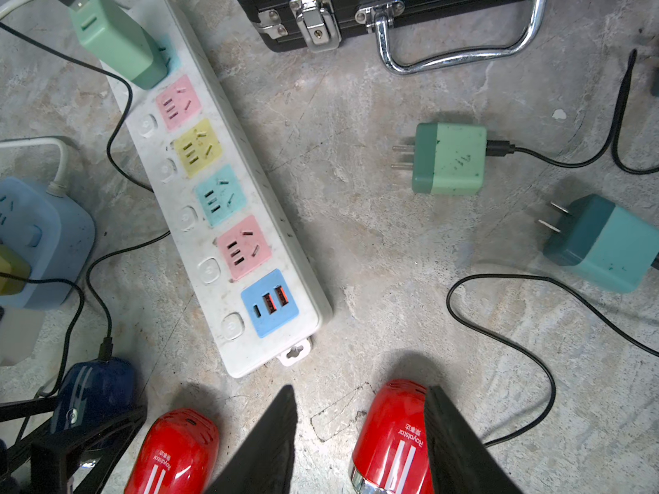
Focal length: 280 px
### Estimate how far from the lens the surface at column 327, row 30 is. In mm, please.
approximately 208 mm

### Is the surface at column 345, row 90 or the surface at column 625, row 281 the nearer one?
the surface at column 625, row 281

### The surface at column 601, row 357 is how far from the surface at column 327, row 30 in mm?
approximately 287 mm

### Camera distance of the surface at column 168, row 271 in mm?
approximately 256 mm

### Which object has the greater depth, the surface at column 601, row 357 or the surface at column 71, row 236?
the surface at column 71, row 236

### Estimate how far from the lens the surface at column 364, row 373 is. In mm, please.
approximately 205 mm

